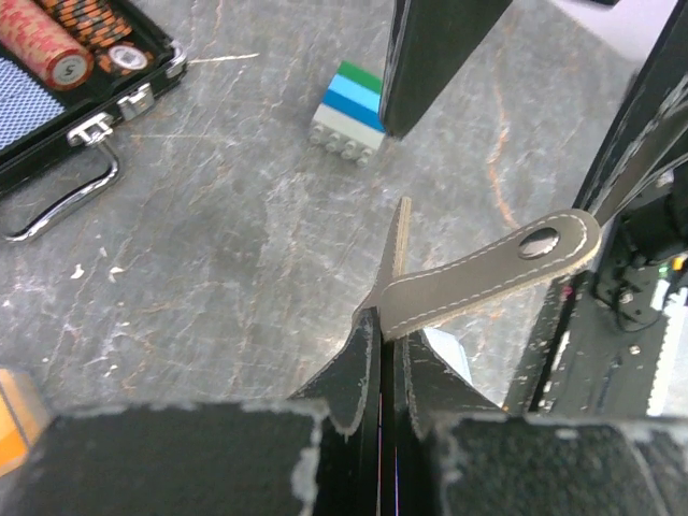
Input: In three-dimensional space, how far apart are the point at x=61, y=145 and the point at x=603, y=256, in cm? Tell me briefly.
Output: That's roughly 50.9 cm.
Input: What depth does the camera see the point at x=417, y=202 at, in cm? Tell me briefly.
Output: I'd estimate 45.1 cm.
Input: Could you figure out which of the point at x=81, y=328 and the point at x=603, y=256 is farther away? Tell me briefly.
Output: The point at x=603, y=256, I'd say.
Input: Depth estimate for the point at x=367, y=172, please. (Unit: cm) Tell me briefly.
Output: It's 44.9 cm away.
